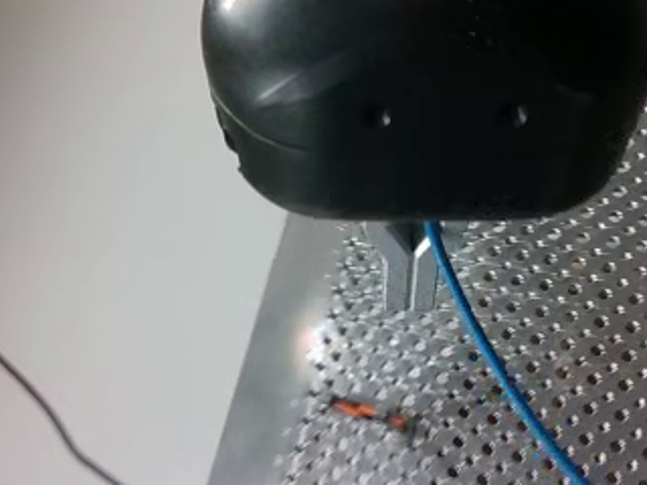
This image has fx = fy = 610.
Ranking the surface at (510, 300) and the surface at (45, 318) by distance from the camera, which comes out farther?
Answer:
the surface at (45, 318)
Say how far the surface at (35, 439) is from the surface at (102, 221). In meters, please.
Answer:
0.192 m
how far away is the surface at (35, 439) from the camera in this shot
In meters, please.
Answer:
0.510 m
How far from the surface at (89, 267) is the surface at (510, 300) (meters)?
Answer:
0.361 m
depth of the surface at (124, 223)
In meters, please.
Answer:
0.562 m
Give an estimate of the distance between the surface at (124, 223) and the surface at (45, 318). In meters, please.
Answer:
0.105 m
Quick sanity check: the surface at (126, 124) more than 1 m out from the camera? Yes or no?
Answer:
no
